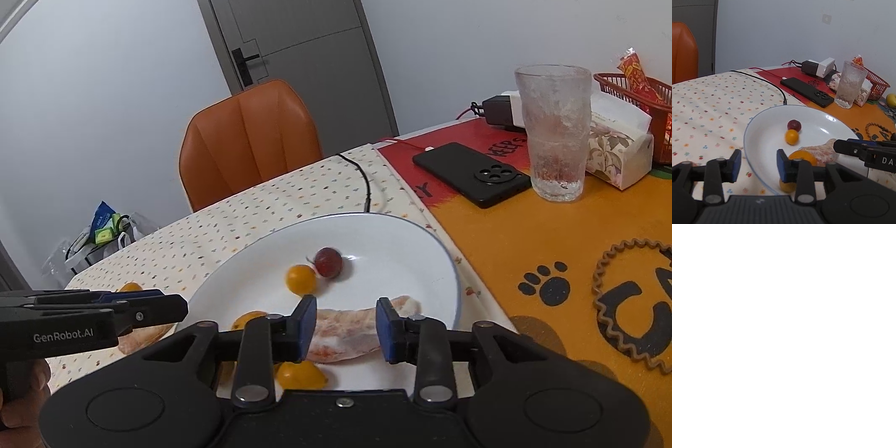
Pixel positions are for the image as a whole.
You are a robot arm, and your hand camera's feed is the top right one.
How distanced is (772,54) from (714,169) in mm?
1130

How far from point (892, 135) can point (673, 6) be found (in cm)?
193.0

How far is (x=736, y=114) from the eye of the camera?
1.053ft

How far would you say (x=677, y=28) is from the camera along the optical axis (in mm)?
627

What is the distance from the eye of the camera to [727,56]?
61.25 inches

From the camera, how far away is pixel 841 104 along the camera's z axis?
451 mm

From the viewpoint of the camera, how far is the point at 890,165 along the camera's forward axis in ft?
0.45

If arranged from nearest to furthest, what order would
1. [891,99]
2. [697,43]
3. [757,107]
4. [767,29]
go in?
[757,107], [891,99], [767,29], [697,43]

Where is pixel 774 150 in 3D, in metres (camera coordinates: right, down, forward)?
(-0.015, 0.063, 0.254)

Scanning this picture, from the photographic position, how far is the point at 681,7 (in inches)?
43.62

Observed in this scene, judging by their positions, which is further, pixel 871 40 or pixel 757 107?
pixel 871 40

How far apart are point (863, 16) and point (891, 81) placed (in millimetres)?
341

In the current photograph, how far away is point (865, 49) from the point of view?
0.67 meters

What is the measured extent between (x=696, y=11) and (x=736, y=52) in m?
0.71

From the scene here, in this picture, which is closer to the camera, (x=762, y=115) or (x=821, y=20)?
(x=762, y=115)

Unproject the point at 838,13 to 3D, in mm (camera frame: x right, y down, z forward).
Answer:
(310, -521, 691)

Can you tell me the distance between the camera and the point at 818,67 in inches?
22.43
